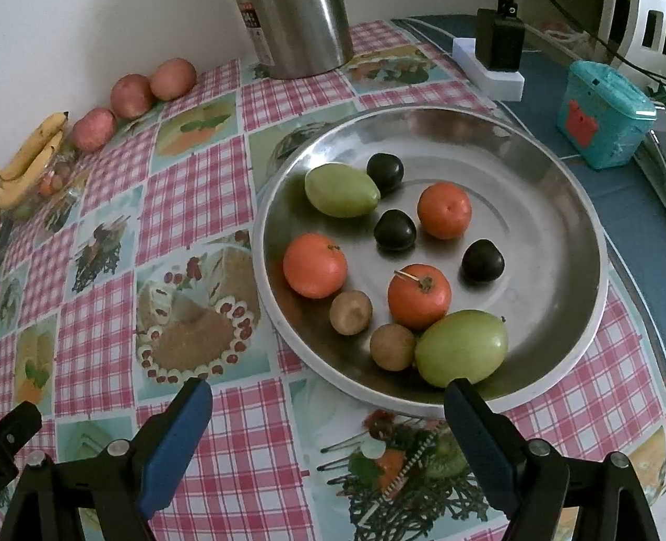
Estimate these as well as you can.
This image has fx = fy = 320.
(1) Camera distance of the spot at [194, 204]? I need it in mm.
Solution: 276 mm.
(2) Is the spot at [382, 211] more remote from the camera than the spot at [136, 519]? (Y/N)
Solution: Y.
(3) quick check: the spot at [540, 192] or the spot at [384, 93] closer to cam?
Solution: The spot at [540, 192].
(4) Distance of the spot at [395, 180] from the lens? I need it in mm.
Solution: 231 mm.
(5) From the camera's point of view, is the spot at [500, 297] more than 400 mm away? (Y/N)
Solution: N.
